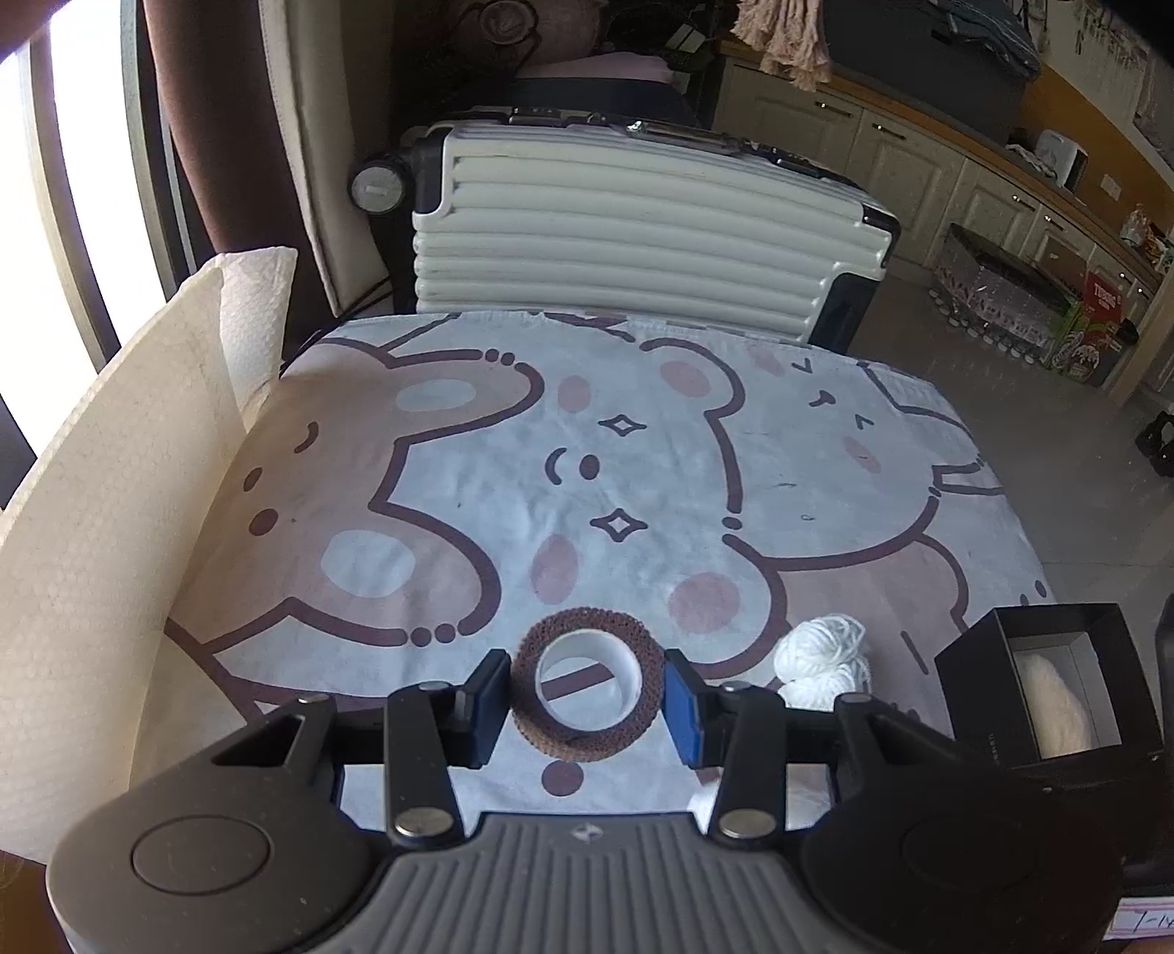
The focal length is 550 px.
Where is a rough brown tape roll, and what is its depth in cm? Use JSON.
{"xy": [569, 743], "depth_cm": 13.4}
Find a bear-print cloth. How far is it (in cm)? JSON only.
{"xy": [434, 485], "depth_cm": 37.5}
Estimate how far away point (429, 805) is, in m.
0.064
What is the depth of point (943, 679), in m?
0.313
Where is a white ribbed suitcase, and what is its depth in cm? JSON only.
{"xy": [642, 216], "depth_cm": 44.1}
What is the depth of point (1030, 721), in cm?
22.6
